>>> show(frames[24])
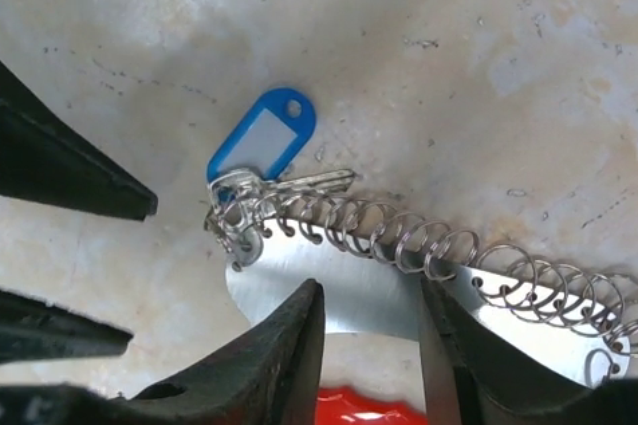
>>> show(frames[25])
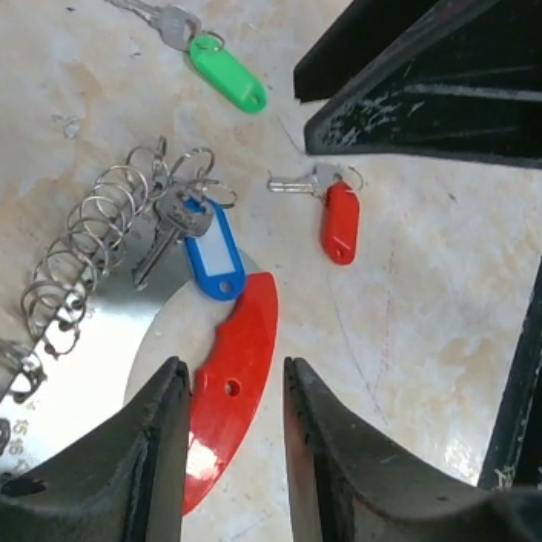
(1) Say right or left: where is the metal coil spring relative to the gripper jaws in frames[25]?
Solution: left
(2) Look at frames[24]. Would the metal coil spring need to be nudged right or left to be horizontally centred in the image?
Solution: left
